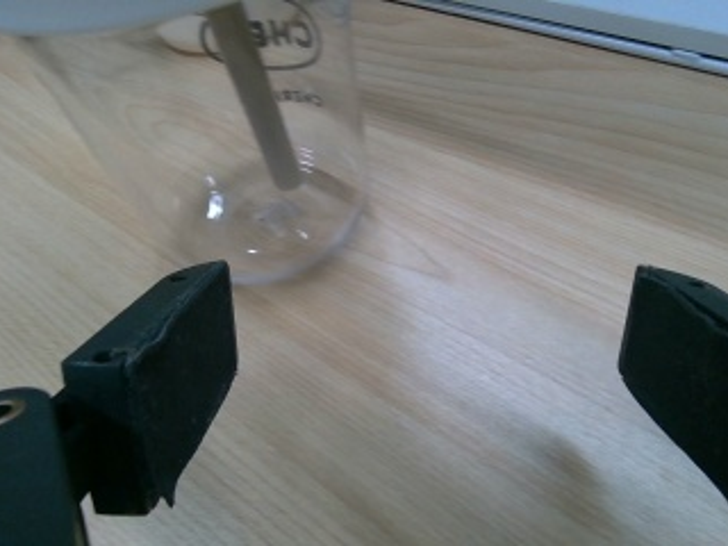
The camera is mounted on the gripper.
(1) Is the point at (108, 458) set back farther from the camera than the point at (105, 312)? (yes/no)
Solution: no
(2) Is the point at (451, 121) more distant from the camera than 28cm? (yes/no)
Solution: no
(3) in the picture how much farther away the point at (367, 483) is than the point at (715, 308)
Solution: 4.6cm
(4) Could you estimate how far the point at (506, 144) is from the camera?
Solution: 18.5cm
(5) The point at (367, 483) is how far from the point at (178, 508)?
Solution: 4.6cm
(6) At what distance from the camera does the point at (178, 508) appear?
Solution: 12.1cm
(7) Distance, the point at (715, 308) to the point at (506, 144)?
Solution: 12.5cm
